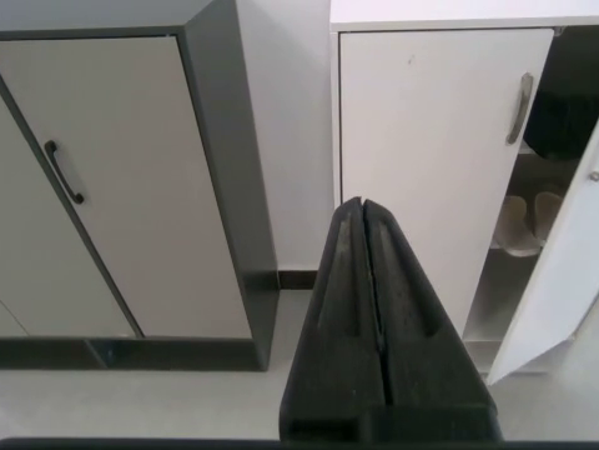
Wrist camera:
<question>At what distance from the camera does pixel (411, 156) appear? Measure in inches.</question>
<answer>about 25 inches</answer>
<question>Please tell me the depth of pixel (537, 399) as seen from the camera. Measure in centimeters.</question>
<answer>about 99 centimeters</answer>
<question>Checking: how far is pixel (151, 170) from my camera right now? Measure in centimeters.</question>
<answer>about 70 centimeters</answer>
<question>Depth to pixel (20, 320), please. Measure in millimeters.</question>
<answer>about 1028 millimeters</answer>
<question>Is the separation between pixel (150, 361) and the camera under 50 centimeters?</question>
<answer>no</answer>
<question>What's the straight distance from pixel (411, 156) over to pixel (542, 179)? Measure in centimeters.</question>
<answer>about 50 centimeters</answer>
